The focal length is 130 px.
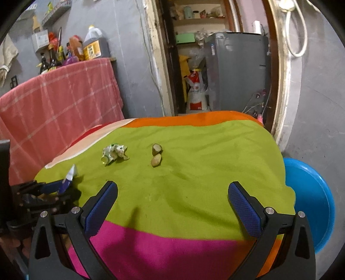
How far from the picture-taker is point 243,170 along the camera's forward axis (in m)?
0.137

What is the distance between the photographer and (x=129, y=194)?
0.156m

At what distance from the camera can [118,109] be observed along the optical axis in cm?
60.6

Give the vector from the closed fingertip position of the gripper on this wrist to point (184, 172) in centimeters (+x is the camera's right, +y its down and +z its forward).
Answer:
(1.6, 0.1, 4.1)

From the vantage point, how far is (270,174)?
4.56 inches

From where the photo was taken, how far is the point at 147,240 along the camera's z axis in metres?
0.100

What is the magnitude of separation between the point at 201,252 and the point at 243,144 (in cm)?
15.4

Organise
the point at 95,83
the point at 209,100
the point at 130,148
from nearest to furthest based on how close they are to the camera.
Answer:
the point at 130,148 < the point at 95,83 < the point at 209,100

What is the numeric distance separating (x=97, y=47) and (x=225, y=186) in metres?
0.748

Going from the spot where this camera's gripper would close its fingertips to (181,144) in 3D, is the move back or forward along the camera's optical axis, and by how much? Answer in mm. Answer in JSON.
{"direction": "forward", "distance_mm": 93}

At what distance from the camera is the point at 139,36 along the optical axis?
486mm

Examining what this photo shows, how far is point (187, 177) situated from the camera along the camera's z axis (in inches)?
6.30

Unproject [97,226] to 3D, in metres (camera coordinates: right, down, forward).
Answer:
(-0.049, 0.056, 0.065)

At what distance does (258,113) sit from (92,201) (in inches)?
44.19

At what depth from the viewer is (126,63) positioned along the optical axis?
0.573 metres

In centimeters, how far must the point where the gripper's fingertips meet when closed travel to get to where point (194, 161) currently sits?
6.1

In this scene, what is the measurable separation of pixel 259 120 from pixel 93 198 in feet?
3.515

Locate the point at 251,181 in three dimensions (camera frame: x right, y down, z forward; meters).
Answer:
(0.086, 0.040, 0.118)

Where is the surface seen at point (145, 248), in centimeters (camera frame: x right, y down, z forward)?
(-2.4, 9.8, 9.3)

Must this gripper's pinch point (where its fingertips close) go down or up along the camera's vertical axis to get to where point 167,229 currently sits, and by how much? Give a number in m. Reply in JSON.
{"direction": "down", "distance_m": 0.046}

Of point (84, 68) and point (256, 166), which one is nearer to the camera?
point (256, 166)

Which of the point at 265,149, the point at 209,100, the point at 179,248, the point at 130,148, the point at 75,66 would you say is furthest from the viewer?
the point at 209,100

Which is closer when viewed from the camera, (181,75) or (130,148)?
(130,148)

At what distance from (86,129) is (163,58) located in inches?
19.56

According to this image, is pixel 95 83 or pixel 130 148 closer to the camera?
pixel 130 148

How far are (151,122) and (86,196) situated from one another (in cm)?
21.5

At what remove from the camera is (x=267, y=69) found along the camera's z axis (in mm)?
730
